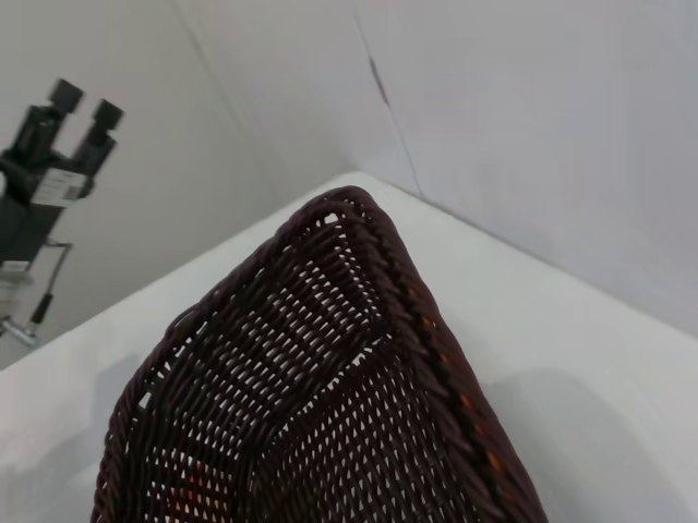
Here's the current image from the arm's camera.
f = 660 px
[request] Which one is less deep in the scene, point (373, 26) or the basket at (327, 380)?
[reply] The basket at (327, 380).
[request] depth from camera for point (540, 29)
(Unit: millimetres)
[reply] 398 millimetres.
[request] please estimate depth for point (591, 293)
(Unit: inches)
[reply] 20.5 inches.
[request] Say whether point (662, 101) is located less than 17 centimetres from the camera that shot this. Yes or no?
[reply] No.
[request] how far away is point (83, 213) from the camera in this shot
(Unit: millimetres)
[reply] 1256 millimetres.
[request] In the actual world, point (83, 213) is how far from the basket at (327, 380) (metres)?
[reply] 0.908 metres.
